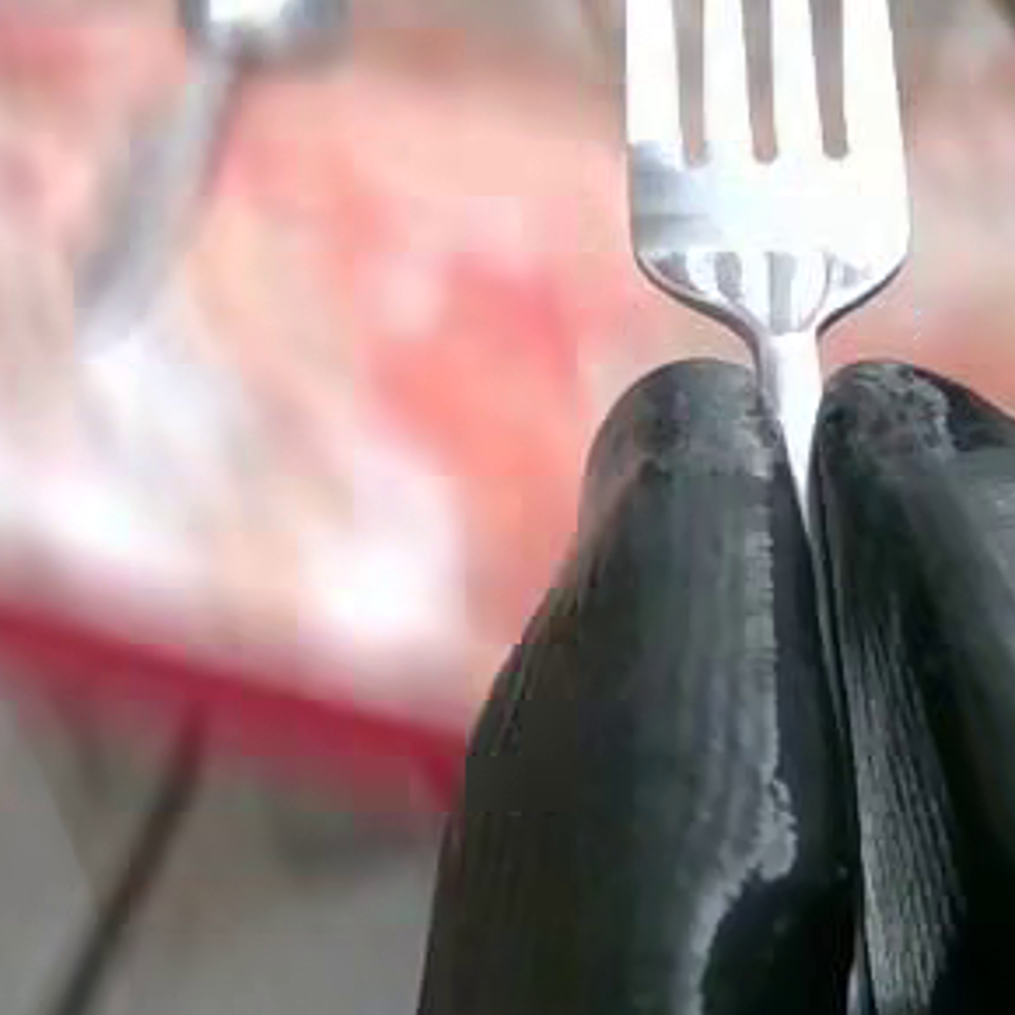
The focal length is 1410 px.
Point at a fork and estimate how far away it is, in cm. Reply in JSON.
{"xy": [775, 243], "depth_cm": 11.6}
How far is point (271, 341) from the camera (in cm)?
23.5
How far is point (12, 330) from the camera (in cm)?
22.0
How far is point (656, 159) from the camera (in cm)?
12.7
